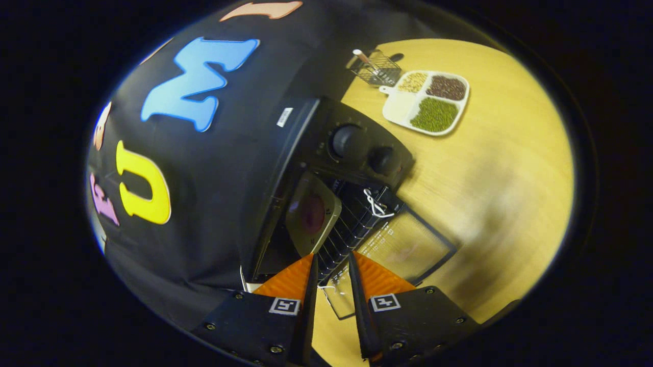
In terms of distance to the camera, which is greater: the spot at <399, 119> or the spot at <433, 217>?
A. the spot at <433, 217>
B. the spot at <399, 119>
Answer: B. the spot at <399, 119>
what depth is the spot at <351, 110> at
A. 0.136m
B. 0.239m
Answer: A. 0.136m
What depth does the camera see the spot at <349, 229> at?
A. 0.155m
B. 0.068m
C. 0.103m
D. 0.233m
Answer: D. 0.233m
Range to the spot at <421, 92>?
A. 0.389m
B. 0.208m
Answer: B. 0.208m
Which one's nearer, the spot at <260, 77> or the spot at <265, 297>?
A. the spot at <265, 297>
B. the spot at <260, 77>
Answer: A. the spot at <265, 297>
